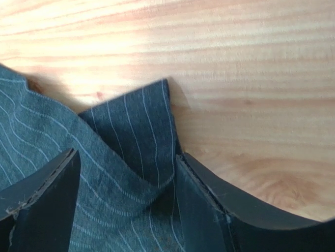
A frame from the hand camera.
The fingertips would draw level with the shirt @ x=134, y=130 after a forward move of 2.6cm.
